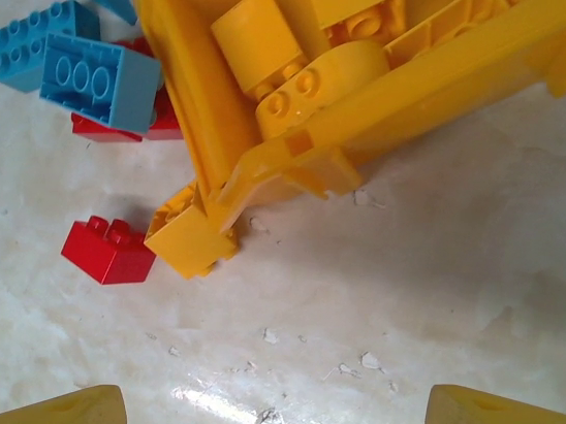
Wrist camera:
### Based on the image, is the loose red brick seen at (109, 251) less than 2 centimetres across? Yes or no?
No.

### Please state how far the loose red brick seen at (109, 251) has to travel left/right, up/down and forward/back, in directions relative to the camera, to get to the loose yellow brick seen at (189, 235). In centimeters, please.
Right by 4.0 centimetres, then up by 0.7 centimetres, then back by 0.9 centimetres.

